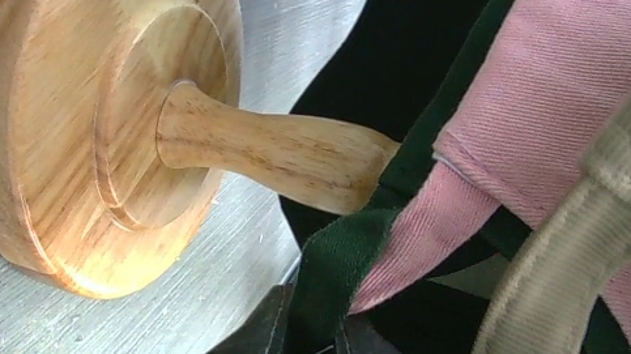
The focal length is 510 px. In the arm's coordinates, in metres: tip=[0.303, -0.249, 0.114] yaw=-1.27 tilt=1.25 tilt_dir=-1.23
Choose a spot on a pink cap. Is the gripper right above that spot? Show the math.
Pink cap: pixel (557, 93)
Going straight down, the gripper lands at: (65, 228)
Error right in the image ≈ 0.035 m
Error up in the image ≈ 0.058 m
Image right, in the arm's axes = (cos(yaw), sin(yaw)) = (cos(-1.27), sin(-1.27)) = (0.296, -0.955)
Image up, in the arm's axes = (-sin(yaw), cos(yaw)) = (0.955, 0.296)
Move = error right × image right + error up × image up = 0.035 × (0.296, -0.955) + 0.058 × (0.955, 0.296) = (0.066, -0.016) m
Target = tip + move = (0.303, -0.249) + (0.066, -0.016) = (0.369, -0.265) m
Distance to move = √(0.066² + (-0.016)²) = 0.068 m
Lined up (within 0.02 m)? 0.068 ≥ 0.02, so no
